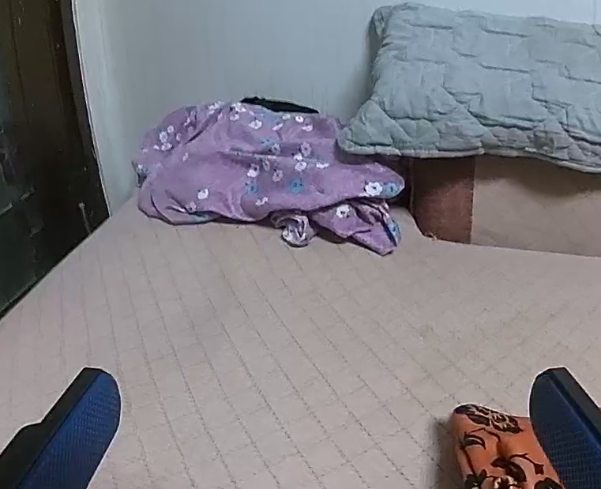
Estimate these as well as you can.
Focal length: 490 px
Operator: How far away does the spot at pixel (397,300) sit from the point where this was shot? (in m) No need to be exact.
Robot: 0.63 metres.
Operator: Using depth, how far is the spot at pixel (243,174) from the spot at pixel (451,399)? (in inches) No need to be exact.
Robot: 20 inches.
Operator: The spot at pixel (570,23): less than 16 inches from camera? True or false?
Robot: False.
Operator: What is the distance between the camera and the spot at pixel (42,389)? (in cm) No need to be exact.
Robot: 49 centimetres.
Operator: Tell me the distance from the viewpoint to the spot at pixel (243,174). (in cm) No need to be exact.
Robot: 81 centimetres.
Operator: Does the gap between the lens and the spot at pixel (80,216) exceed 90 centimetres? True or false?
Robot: True.
